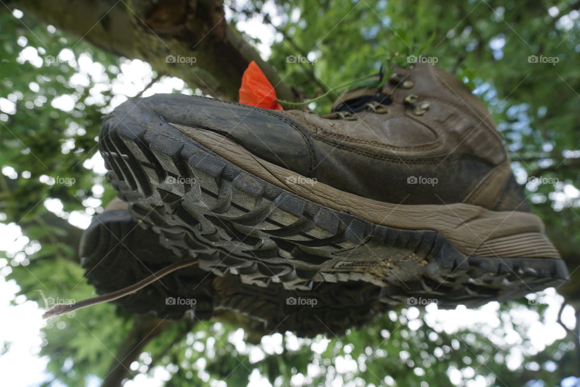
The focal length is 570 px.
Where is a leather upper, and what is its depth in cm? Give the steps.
Position in the image: (377, 139)
Edge pixels: (138, 103), (507, 157)
Apparent size = √((507 − 138)² + (157 − 103)²) = 373 px
Physical size ≈ 26.5 cm
Depth = focal length × physical size ÷ apparent size = 570 × 26.5 ÷ 373 = 40.5 cm
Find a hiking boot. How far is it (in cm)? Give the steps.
Position in the image: (338, 191)
Edge pixels: (103, 155), (541, 224)
Apparent size = √((541 − 103)² + (224 − 155)²) = 443 px
Physical size ≈ 28.9 cm
Depth = focal length × physical size ÷ apparent size = 570 × 28.9 ÷ 443 = 37.2 cm
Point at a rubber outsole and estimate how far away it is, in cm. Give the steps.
Position in the image: (291, 226)
Edge pixels: (106, 164), (556, 284)
Apparent size = √((556 − 106)² + (284 − 164)²) = 466 px
Physical size ≈ 28.4 cm
Depth = focal length × physical size ÷ apparent size = 570 × 28.4 ÷ 466 = 34.7 cm
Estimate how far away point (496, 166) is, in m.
0.44
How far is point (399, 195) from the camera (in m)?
0.39
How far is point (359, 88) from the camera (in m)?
0.48
